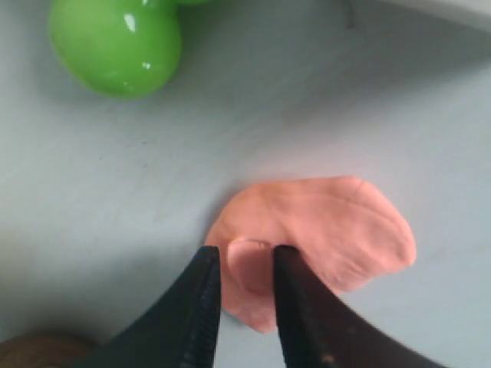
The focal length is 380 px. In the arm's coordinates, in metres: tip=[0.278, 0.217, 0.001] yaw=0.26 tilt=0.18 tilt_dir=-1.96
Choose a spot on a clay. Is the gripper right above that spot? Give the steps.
Clay: pixel (337, 225)
Where the gripper would land: (249, 275)
Offset right in the image ~ 0.025 m
Offset up in the image ~ 0.020 m
Image right, in the arm's axes = (cos(yaw), sin(yaw)) = (cos(0.26), sin(0.26)) = (0.966, 0.257)
Image up, in the arm's axes = (-sin(yaw), cos(yaw)) = (-0.257, 0.966)
Move = offset right * image right + offset up * image up = 0.025 * (0.966, 0.257) + 0.020 * (-0.257, 0.966) = (0.019, 0.026) m
New position = tip + move = (0.278, 0.217) + (0.019, 0.026) = (0.297, 0.243) m
Distance to move = sqrt(0.019**2 + 0.026**2) = 0.032 m
Lined up (within 0.02 m)? 0.032 >= 0.02, so no
